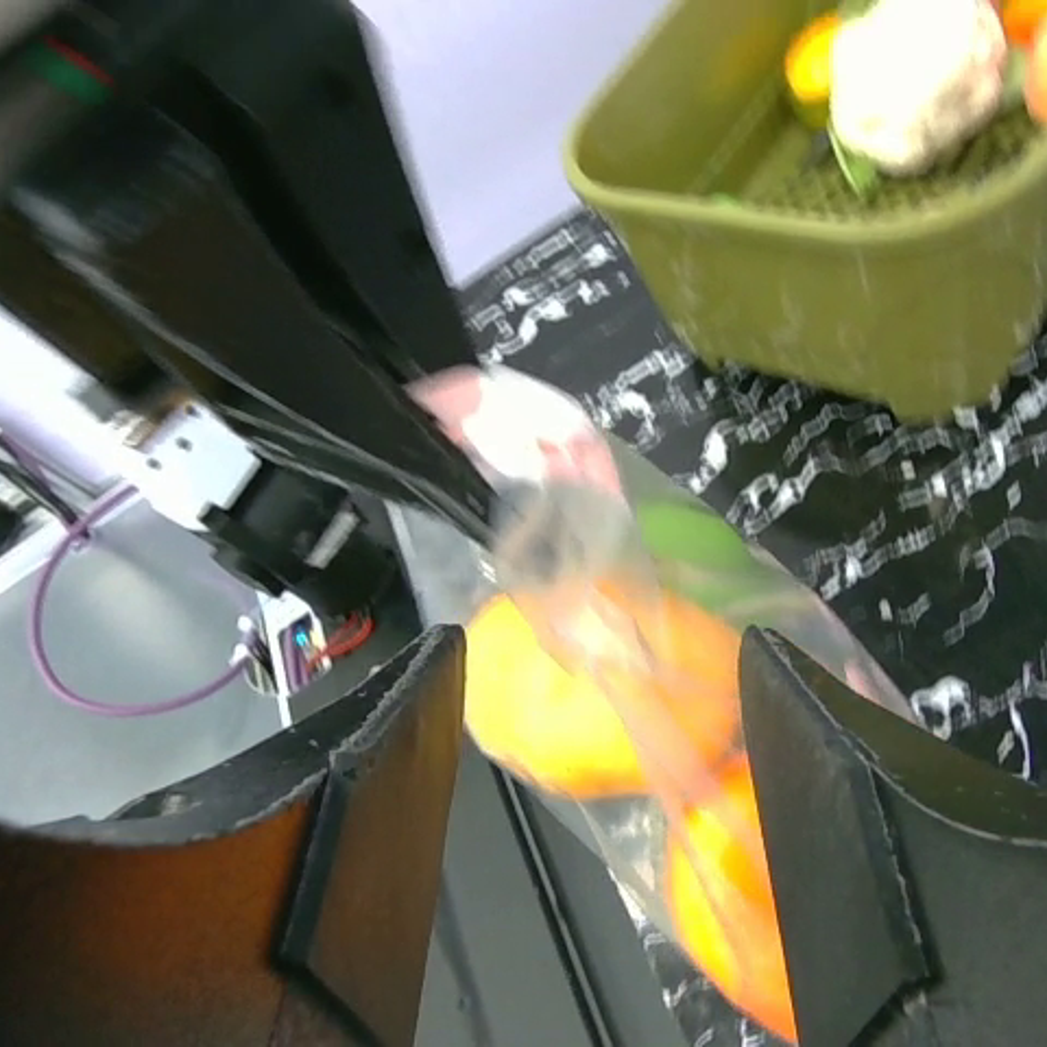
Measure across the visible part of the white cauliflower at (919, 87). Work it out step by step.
Actual size: about 10.7 cm
Opposite edges: (832, 87), (1002, 87)
Apparent size = 1002 - 832 = 170 px
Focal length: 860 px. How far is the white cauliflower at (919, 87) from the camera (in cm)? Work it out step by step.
Depth = focal length * actual size / apparent size = 860 * 10.7 / 170 = 54.1 cm
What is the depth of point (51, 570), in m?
0.733
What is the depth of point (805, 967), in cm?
10.1
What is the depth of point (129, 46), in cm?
10.7
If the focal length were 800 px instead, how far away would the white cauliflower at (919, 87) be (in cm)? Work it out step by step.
Depth = focal length * actual size / apparent size = 800 * 10.7 / 170 = 50.4 cm
